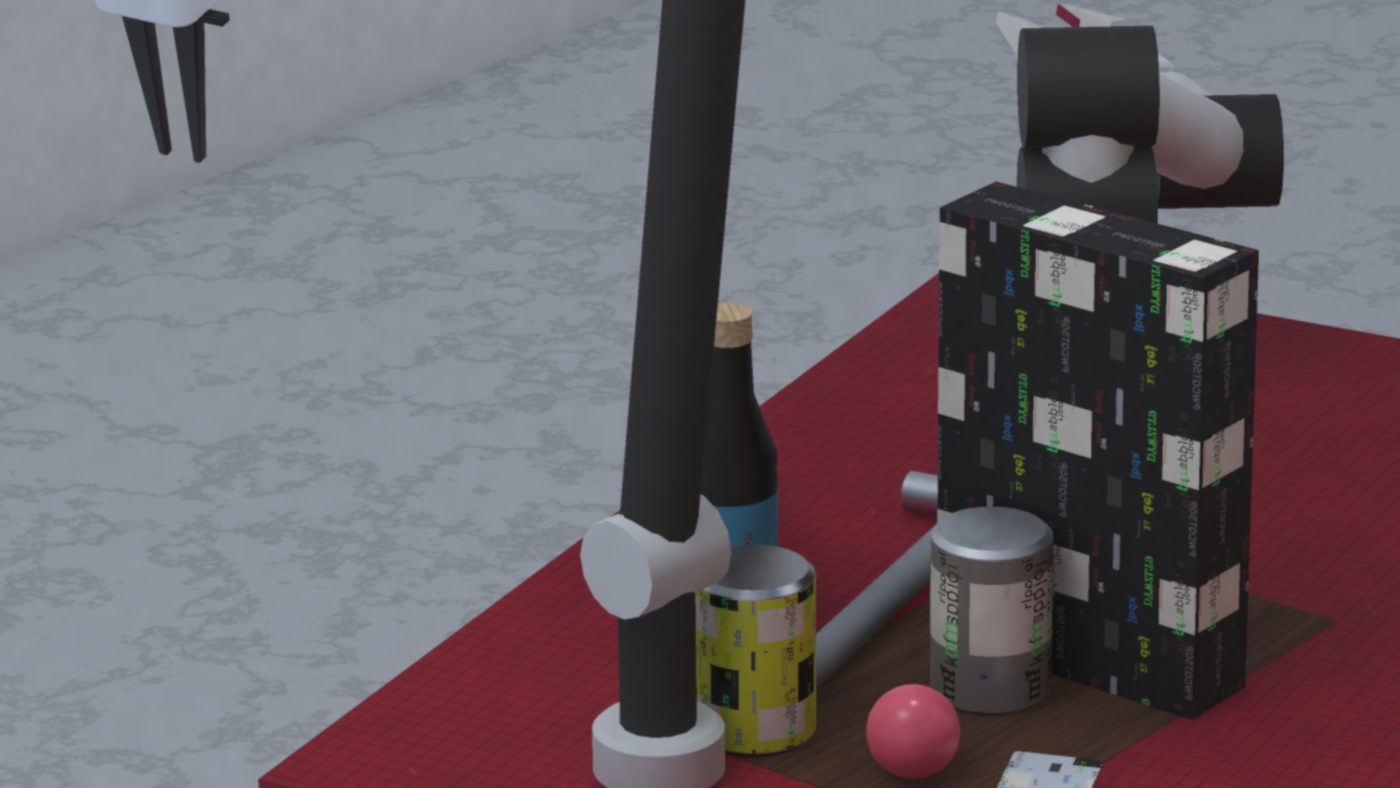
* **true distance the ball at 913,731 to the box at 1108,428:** 0.23 metres
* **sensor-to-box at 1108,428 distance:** 3.19 metres
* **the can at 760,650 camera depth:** 3.15 metres
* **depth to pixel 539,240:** 6.44 metres
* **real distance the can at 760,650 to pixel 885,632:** 0.21 metres
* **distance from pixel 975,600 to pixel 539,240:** 3.29 metres
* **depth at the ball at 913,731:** 3.12 metres
